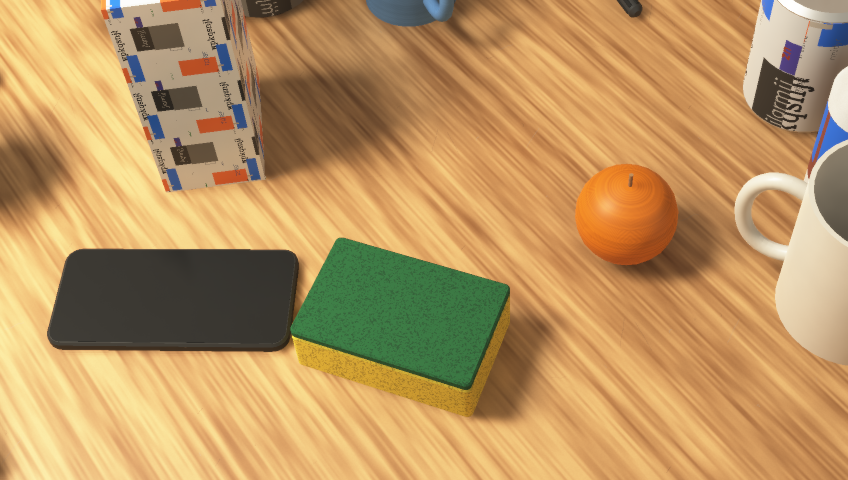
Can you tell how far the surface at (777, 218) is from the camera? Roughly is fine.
812 millimetres
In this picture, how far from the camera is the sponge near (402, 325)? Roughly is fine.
734 millimetres
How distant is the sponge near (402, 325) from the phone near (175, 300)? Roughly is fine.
155 millimetres
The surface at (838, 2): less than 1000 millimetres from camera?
yes
